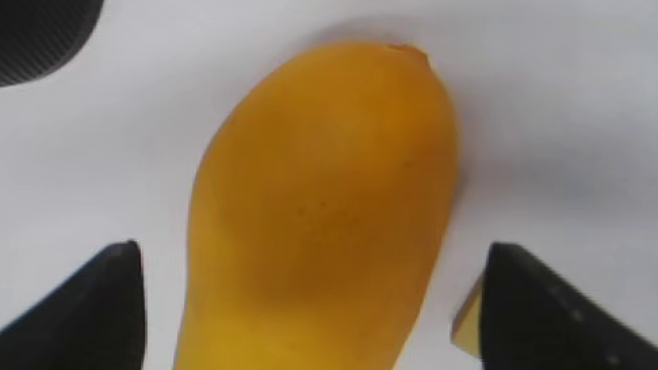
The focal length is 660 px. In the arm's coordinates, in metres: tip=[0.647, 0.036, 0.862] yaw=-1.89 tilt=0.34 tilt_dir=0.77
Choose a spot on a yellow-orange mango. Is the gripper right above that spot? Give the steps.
Yellow-orange mango: pixel (326, 180)
Spot straight below the gripper: (347, 229)
Offset right in the image ≈ -0.005 m
Offset up in the image ≈ 0.010 m
Image right, in the arm's axes = (cos(yaw), sin(yaw)) = (cos(-1.89), sin(-1.89)) = (-0.314, -0.949)
Image up, in the arm's axes = (-sin(yaw), cos(yaw)) = (0.949, -0.314)
Move = offset right · image right + offset up · image up = -0.005 · (-0.314, -0.949) + 0.010 · (0.949, -0.314) = (0.011, 0.002) m
Goal = tip + move = (0.647, 0.036) + (0.011, 0.002) = (0.658, 0.038) m
Distance to move = √(0.011² + 0.002²) = 0.011 m
Lined up (within 0.02 m)? 0.011 < 0.02, so yes
